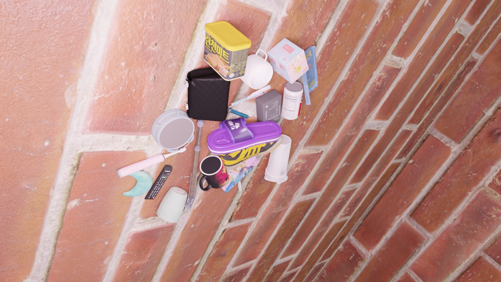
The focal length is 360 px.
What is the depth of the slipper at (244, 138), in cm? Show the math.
Edge pixels: (207, 143), (278, 125)
Actual size across the line of sight ≈ 24.7 cm
Size in the image = √((278 − 207)² + (143 − 125)²) = 73 px
Distance = focal length × actual size / size in the image = 360 × 24.7 / 73 = 121.8 cm
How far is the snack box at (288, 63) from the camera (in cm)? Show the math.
Edge pixels: (275, 45), (301, 75)
Actual size across the line of sight ≈ 12.9 cm
Size in the image = √((301 − 275)² + (75 − 45)²) = 40 px
Distance = focal length × actual size / size in the image = 360 × 12.9 / 40 = 116.1 cm
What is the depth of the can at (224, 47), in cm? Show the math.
Edge pixels: (227, 21), (227, 80)
Actual size across the line of sight ≈ 15.5 cm
Size in the image = 80 − 21 = 59 px
Distance = focal length × actual size / size in the image = 360 × 15.5 / 59 = 94.6 cm
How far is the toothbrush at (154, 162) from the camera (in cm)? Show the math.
Edge pixels: (117, 174), (186, 148)
Actual size across the line of sight ≈ 22.6 cm
Size in the image = √((186 − 117)² + (174 − 148)²) = 74 px
Distance = focal length × actual size / size in the image = 360 × 22.6 / 74 = 109.9 cm
